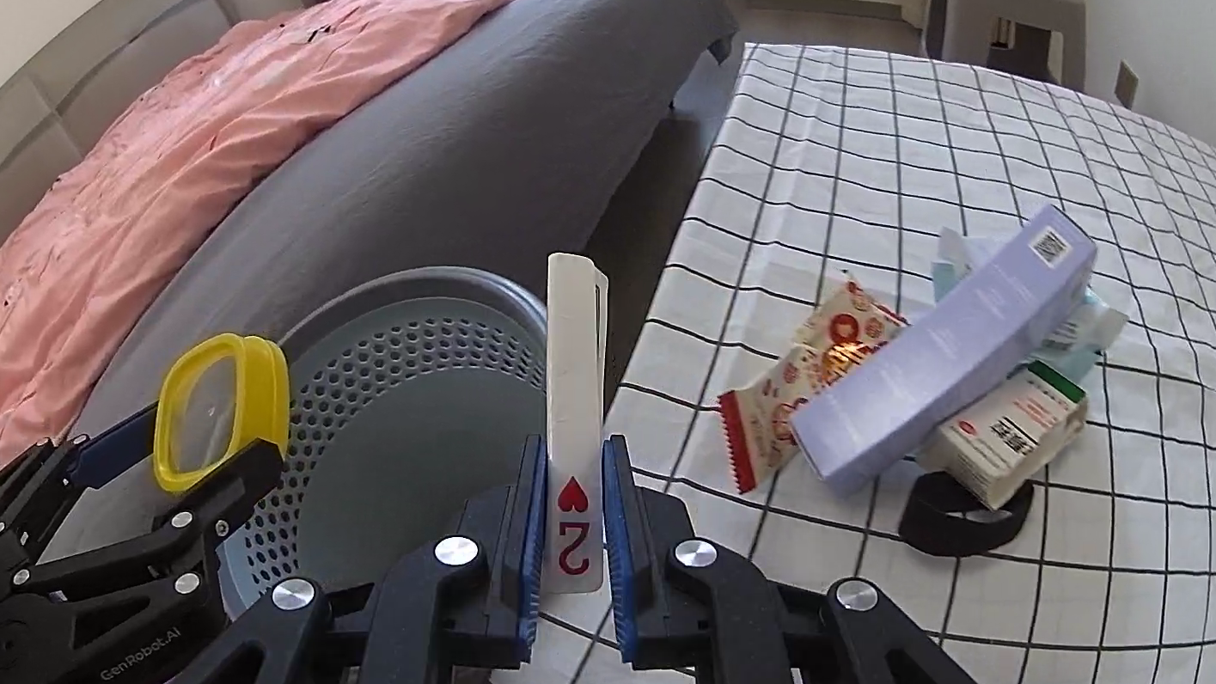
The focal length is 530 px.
- the white card aperture needed (centimeters): 1.3
- depth reading for the grey basket (centimeters): 38.8
- the white card or the lilac box nearer camera: white card
- Euclidean distance the lilac box at pixel x=944, y=354 to the grey basket at pixel x=403, y=363 (centimeters): 35.2
